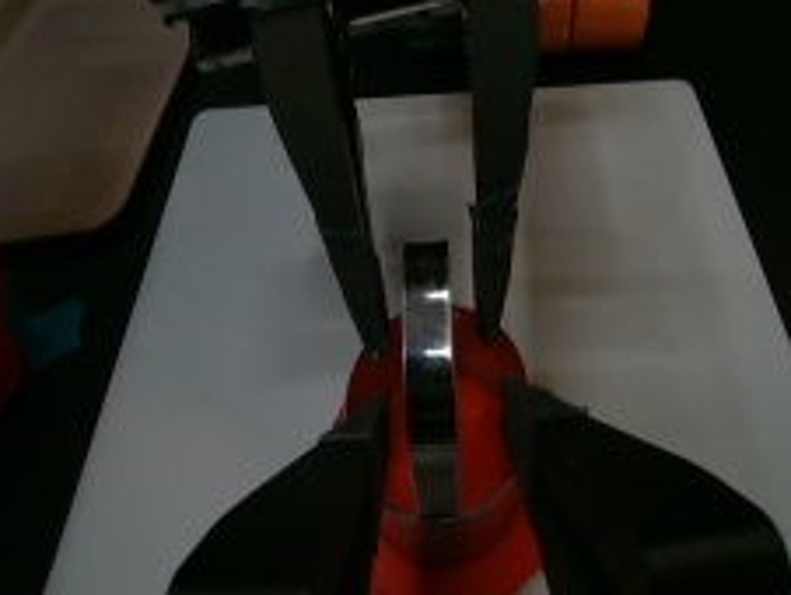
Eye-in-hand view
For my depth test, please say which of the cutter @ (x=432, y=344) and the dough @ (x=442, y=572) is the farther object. the dough
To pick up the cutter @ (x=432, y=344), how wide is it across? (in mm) 11 mm
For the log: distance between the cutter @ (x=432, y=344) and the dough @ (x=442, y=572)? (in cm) 7.1 cm
